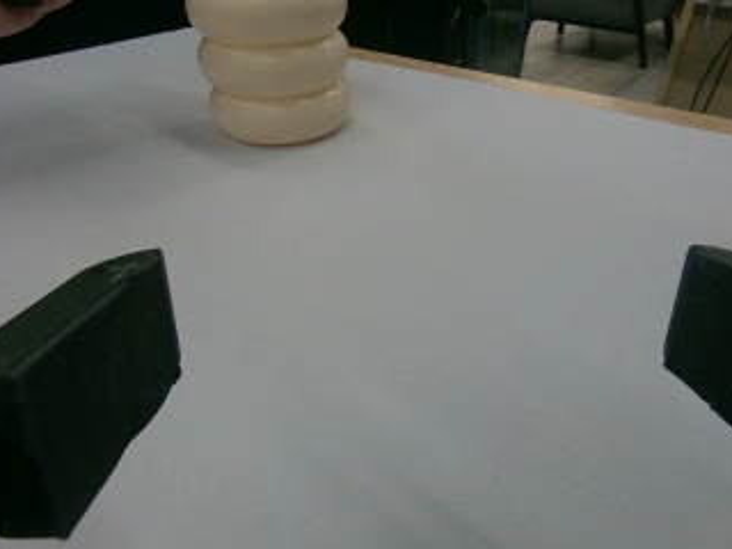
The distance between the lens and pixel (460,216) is 27 centimeters.
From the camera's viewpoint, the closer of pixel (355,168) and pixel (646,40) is pixel (355,168).
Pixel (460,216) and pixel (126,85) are 37 centimeters apart.
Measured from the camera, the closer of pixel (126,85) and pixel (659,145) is pixel (659,145).
